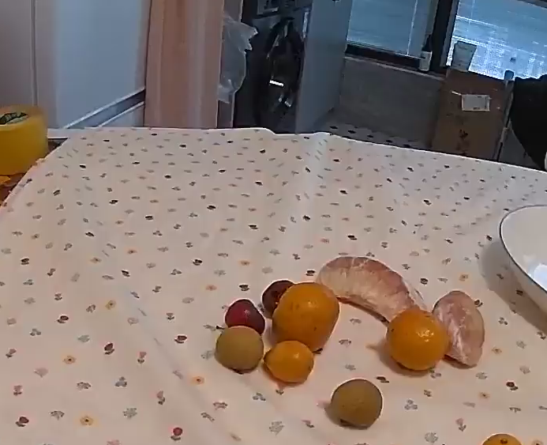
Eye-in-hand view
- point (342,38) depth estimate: 2.82 metres
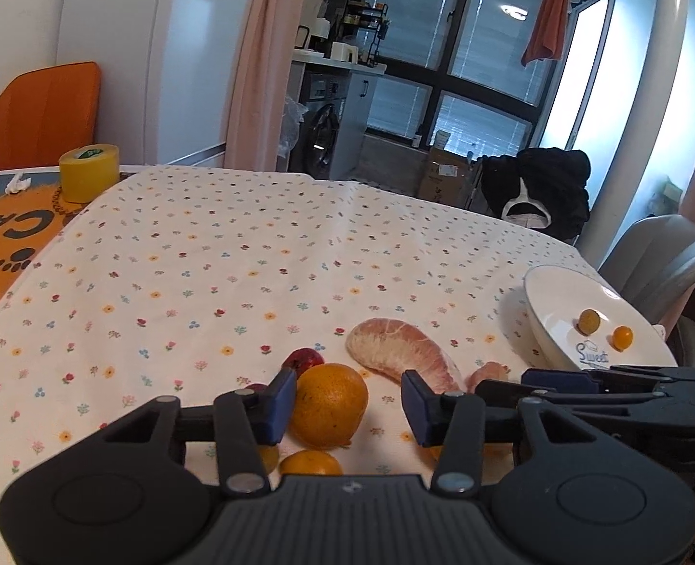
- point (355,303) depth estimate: 0.28 metres
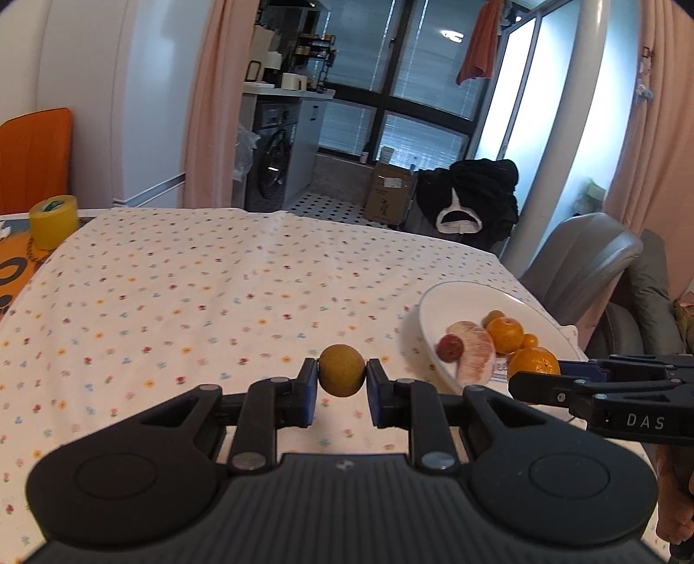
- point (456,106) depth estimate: 2.26 metres
